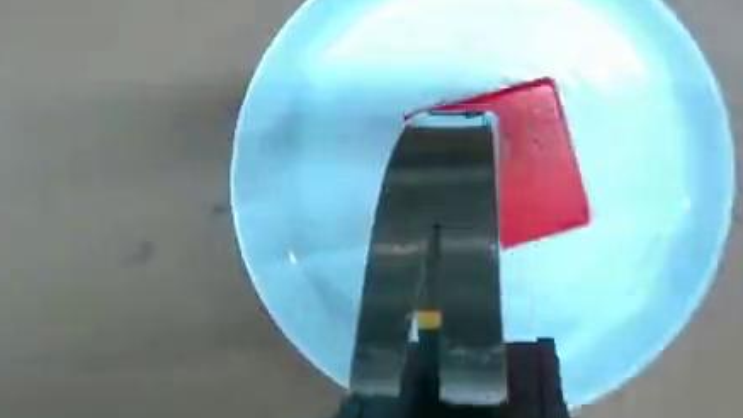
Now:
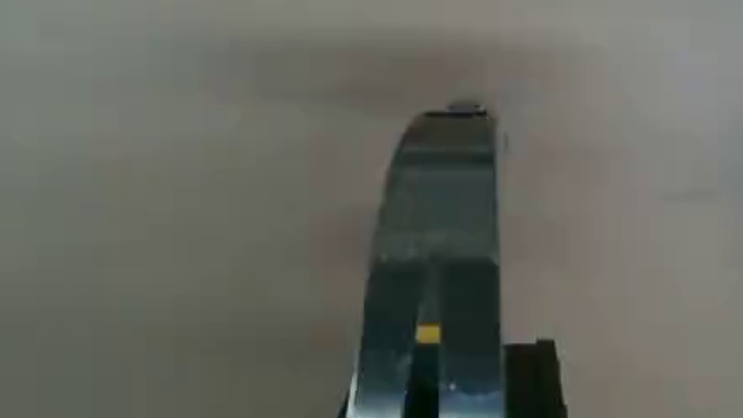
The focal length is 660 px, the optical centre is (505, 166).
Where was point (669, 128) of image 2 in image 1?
[73, 173]
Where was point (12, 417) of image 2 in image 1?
out of view
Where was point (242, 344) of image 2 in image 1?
out of view
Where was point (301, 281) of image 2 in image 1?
out of view
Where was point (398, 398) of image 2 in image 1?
on the gripper
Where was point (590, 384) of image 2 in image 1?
out of view
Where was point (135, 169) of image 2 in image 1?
out of view
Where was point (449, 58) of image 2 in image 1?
out of view
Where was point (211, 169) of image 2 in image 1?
out of view
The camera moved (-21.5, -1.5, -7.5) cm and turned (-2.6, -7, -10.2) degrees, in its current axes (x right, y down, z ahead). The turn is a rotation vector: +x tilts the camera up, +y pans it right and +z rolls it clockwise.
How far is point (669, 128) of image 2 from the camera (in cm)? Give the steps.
Match in image 1: (73, 173)
Lens distortion: small
With the camera's turn undone = (73, 173) rotated by (2.6, 7, 10.2) degrees = (186, 79)
Disparity in x = 186 - 669 = -483 px
Pixels from centre = 186 - 505 = -319 px
Depth = (focal length * move right - pixels from centre * move ahead) / disparity = (660 * (-21.5) - (-319) * (-7.5)) / (-483) = (-14190 - 2392.5) / (-483) = -16582.5 / (-483) = 34.3 cm
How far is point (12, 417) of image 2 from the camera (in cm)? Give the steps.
Match in image 1: out of view, so can't triangulate
Depth by eye: about 38.5 cm
